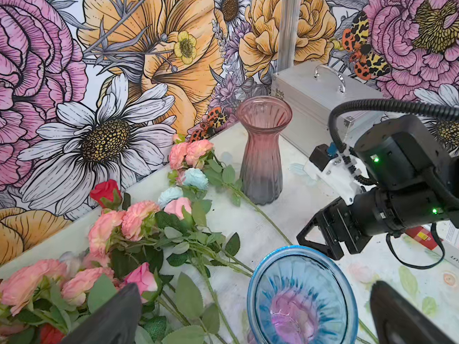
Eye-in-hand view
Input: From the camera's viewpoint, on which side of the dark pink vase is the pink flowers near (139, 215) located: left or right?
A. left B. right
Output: A
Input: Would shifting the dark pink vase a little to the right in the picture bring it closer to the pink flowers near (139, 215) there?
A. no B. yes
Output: A
